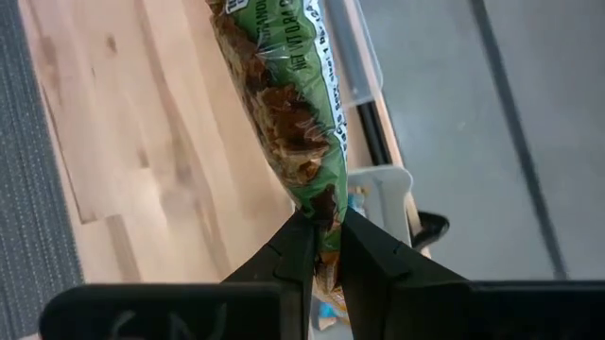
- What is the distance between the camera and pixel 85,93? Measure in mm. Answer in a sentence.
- From the viewpoint of this photo, pixel 85,93 is 354 millimetres away.
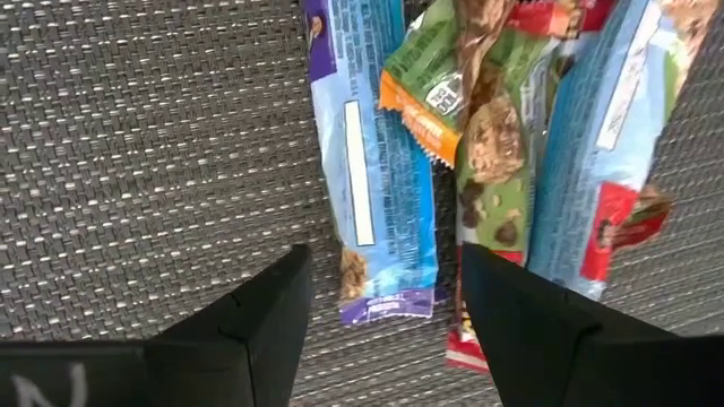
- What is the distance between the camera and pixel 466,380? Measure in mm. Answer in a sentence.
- From the viewpoint of this photo, pixel 466,380 is 151 millimetres away.
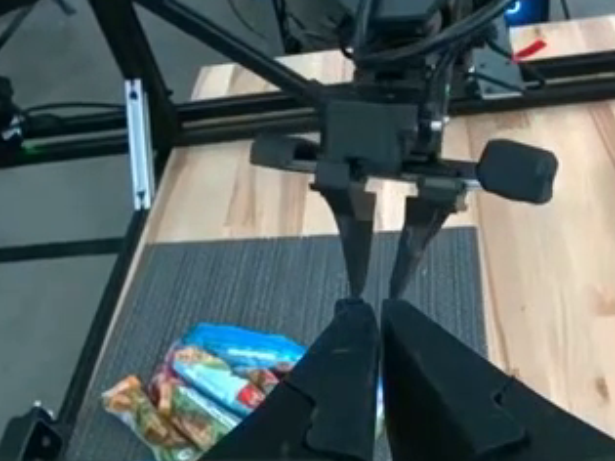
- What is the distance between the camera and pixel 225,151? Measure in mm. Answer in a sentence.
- From the viewpoint of this photo, pixel 225,151 is 807 millimetres away.
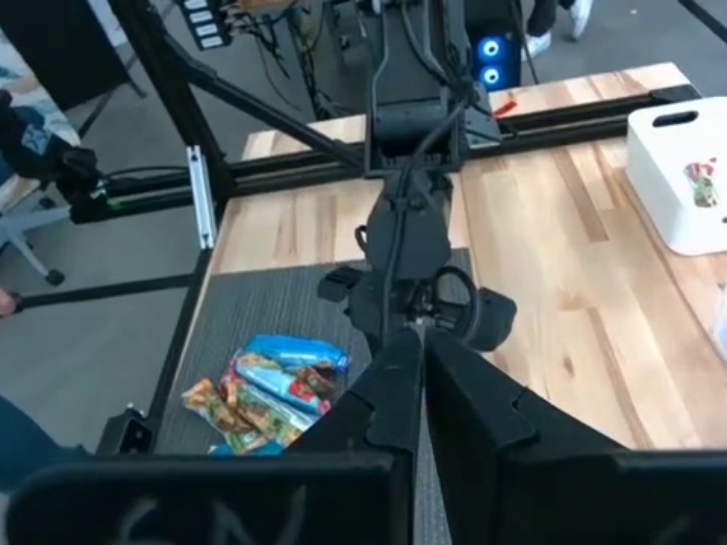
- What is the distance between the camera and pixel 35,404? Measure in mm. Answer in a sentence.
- From the viewpoint of this photo, pixel 35,404 is 1711 millimetres away.
